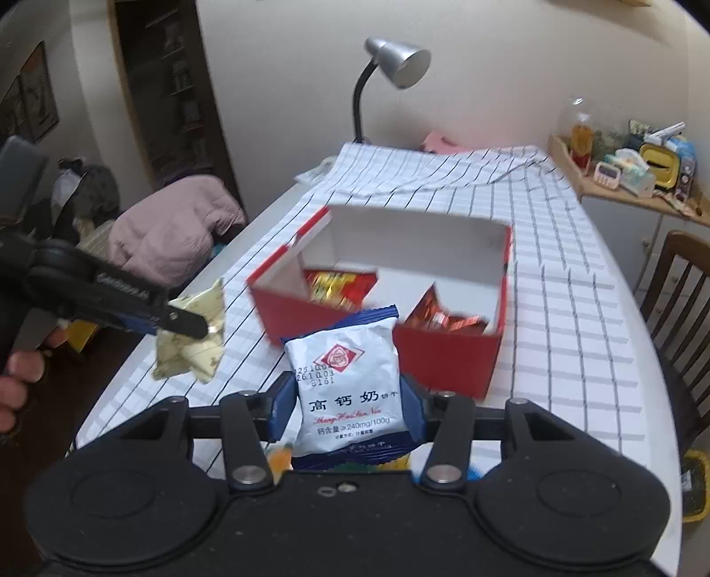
- What is the direct line distance between the spot at (410,140) and the silver desk lamp at (395,67)?
- 0.400 m
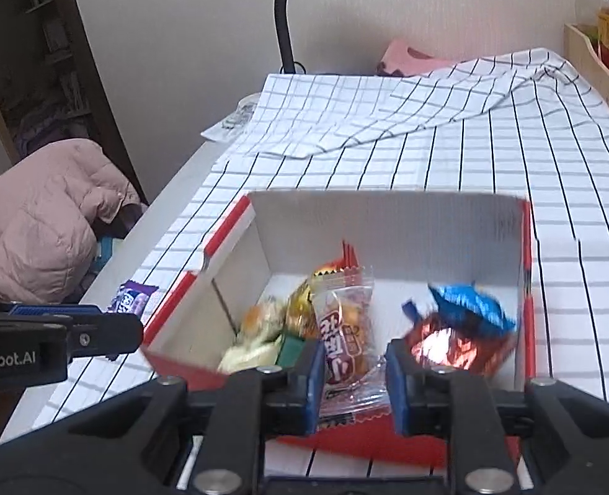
- What is the direct line distance between the spot at (66,131) and the spot at (544,258)?
- 3.518 m
